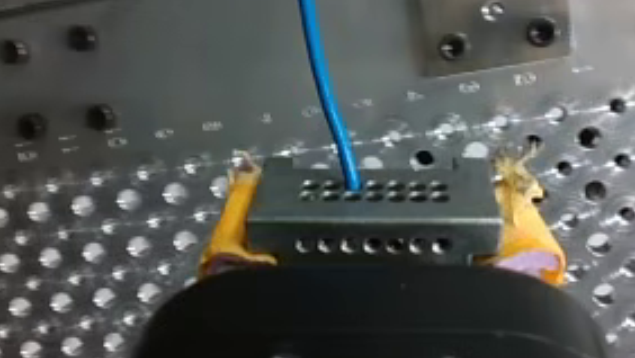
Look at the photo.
Give me the range from the camera to pixel 118,1. Answer in m.
0.286 m.
Guess how far pixel 271,55 is from the lens. Answer in m.
0.277 m.
Let me know the depth of pixel 174,127. Answer in m.
0.293 m.
how far apart pixel 476,226 and pixel 271,55
Answer in m.
0.183 m.
What's the z-distance of pixel 476,226 from the camera? Answer in m.
0.109 m.
So how far away from us is pixel 224,151 in this picture? Answer in m.
0.290 m.
Next, the distance between pixel 224,151 and pixel 118,1. Answer in m.
0.075 m.
What distance is pixel 124,39 from the camera at? Answer in m.
0.289 m.
